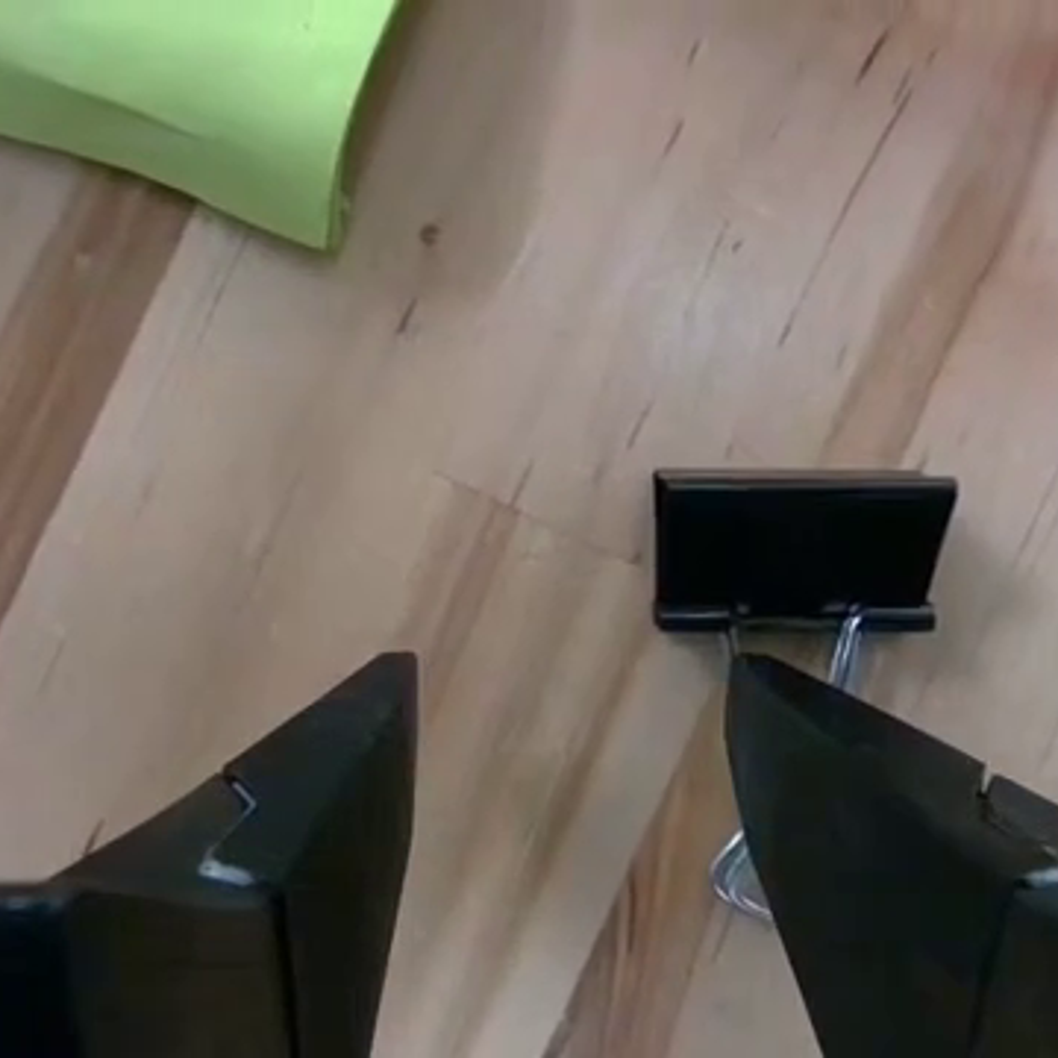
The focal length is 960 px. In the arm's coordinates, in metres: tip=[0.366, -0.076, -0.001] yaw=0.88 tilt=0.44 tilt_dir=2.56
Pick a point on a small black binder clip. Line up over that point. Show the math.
Small black binder clip: at (806, 551)
Where the gripper would land: (588, 695)
Offset right in the image ≈ 0.024 m
Offset up in the image ≈ 0.018 m
Image right, in the arm's axes = (cos(yaw), sin(yaw)) = (cos(0.88), sin(0.88)) = (0.637, 0.771)
Image up, in the arm's axes = (-sin(yaw), cos(yaw)) = (-0.771, 0.637)
Move = offset right × image right + offset up × image up = 0.024 × (0.637, 0.771) + 0.018 × (-0.771, 0.637) = (0.001, 0.030) m
New position = tip + move = (0.366, -0.076) + (0.001, 0.030) = (0.367, -0.046) m
Distance to move = √(0.001² + 0.030²) = 0.030 m
Lined up to begin with (within 0.02 m)? 0.030 ≥ 0.02, so no
